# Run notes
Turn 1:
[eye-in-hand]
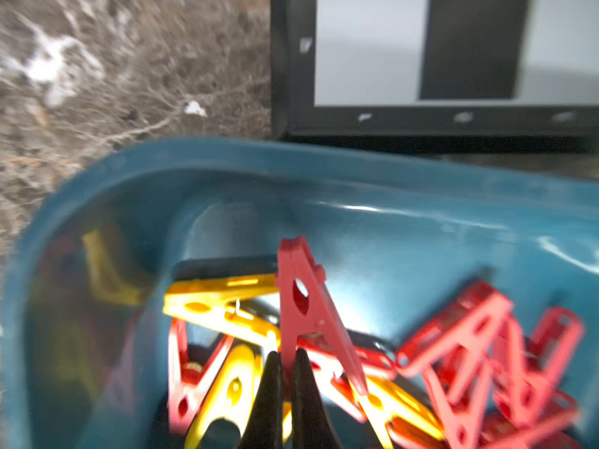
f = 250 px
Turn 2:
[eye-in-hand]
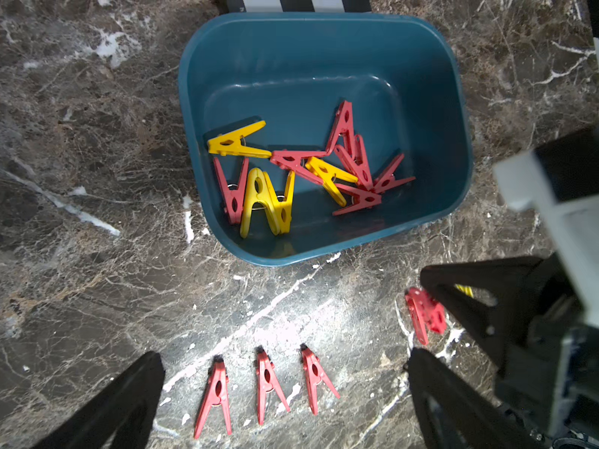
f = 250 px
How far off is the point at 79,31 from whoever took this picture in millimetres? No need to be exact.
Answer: around 183 mm
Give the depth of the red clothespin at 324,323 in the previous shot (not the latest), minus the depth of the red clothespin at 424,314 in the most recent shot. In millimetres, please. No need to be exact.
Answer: -217 mm
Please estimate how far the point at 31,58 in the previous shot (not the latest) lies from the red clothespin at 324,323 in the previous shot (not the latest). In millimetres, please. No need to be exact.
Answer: around 155 mm
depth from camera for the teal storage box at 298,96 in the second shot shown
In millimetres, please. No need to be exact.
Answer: around 248 mm
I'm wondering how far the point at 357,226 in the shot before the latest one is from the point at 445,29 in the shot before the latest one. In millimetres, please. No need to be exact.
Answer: around 71 mm
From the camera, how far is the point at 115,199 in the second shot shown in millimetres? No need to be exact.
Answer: around 193 mm
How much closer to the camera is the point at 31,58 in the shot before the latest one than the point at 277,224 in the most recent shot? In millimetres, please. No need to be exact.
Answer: 127 mm
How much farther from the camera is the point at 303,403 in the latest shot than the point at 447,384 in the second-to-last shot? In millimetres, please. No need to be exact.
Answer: 120 mm
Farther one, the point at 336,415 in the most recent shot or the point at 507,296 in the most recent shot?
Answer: the point at 336,415 in the most recent shot
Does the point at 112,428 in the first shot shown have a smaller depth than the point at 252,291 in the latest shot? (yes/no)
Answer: yes
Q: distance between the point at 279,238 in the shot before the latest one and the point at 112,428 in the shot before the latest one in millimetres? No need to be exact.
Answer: around 97 mm
